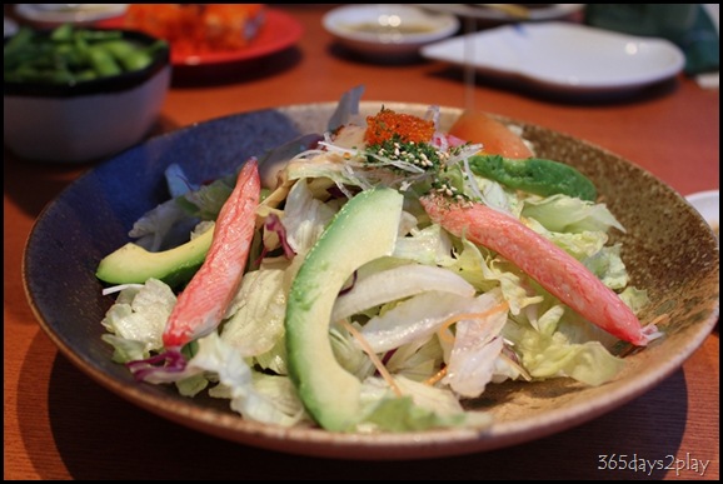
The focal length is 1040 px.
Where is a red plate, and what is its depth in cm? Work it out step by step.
Location: (255, 49)
Opposite edges: (98, 24), (303, 31)
Apparent size = √((303 − 98)² + (31 − 24)²) = 205 px
Actual size ≈ 13.7 cm
Depth = focal length × actual size ÷ apparent size = 1040 × 13.7 ÷ 205 = 69.5 cm
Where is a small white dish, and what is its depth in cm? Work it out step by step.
Location: (562, 56)
Opposite edges: (422, 49), (682, 64)
Apparent size = √((682 − 422)² + (64 − 49)²) = 260 px
Actual size ≈ 16.2 cm
Depth = focal length × actual size ÷ apparent size = 1040 × 16.2 ÷ 260 = 64.8 cm
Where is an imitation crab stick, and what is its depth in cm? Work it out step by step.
Location: (542, 265)
Opposite edges: (432, 195), (654, 335)
Apparent size = √((654 − 432)² + (335 − 195)²) = 262 px
Actual size ≈ 8.8 cm
Depth = focal length × actual size ÷ apparent size = 1040 × 8.8 ÷ 262 = 34.9 cm
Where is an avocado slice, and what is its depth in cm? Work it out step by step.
Location: (320, 295)
Opposite edges: (310, 413), (363, 193)
Apparent size = √((363 − 310)² + (413 − 193)²) = 226 px
Actual size ≈ 7.0 cm
Depth = focal length × actual size ÷ apparent size = 1040 × 7.0 ÷ 226 = 32.2 cm
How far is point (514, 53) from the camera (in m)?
0.660
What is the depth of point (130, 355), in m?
0.328
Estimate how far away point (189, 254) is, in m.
0.365
